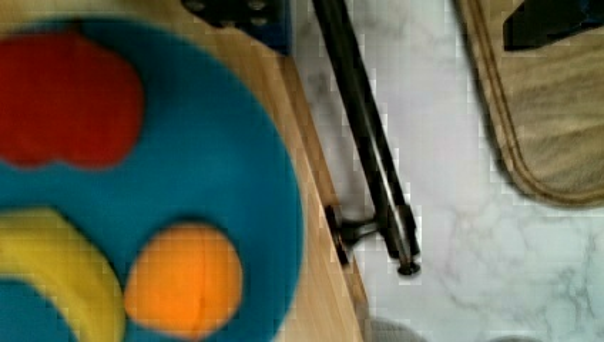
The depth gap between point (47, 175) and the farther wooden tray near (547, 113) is 8cm.
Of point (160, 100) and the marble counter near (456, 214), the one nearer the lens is point (160, 100).
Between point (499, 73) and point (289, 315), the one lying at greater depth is point (499, 73).
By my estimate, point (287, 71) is 33cm from the camera.
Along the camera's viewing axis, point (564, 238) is 37cm out.
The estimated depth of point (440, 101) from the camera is 37cm.
